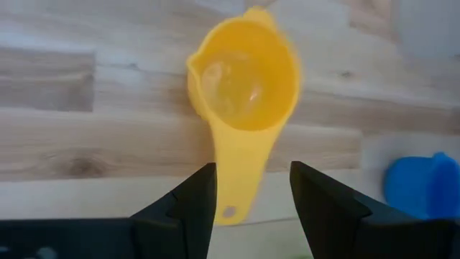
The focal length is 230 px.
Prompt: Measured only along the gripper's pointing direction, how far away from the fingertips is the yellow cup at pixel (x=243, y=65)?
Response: Approx. 0.092 metres

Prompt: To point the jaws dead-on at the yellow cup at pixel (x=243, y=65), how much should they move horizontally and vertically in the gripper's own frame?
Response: Left by 0.002 metres and up by 0.042 metres

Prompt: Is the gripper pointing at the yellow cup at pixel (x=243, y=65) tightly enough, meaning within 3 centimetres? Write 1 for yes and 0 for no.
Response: 0

